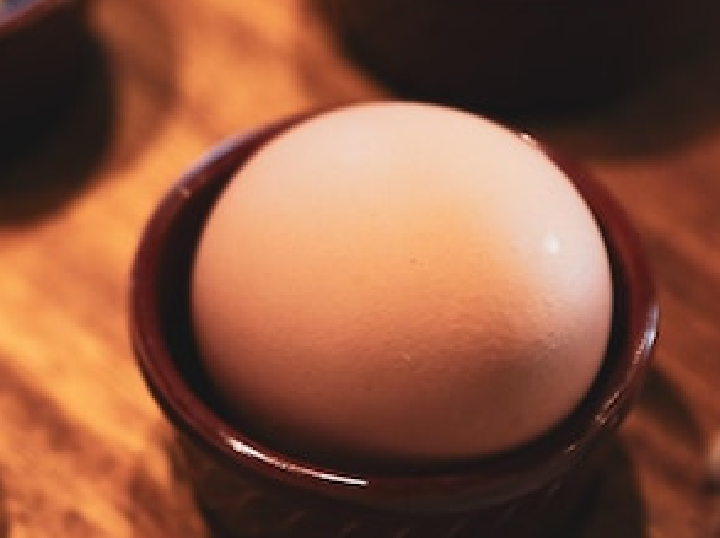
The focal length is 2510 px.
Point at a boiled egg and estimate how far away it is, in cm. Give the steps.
Position in the image: (399, 288)
Endpoints: (192, 293), (610, 283)
Span in the image = sqrt((610 - 192)**2 + (293 - 283)**2) = 418 px
Real span ~ 5.5 cm
Depth = focal length * real span / span in the image = 2510 * 5.5 / 418 = 33.0 cm
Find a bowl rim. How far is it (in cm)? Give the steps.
Position in the image: (391, 482)
Endpoints: (131, 325), (642, 379)
Span in the image = sqrt((642 - 131)**2 + (379 - 325)**2) = 514 px
Real span ~ 6.8 cm
Depth = focal length * real span / span in the image = 2510 * 6.8 / 514 = 33.2 cm
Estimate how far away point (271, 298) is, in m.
0.33
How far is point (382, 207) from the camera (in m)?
0.33
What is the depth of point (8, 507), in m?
0.36
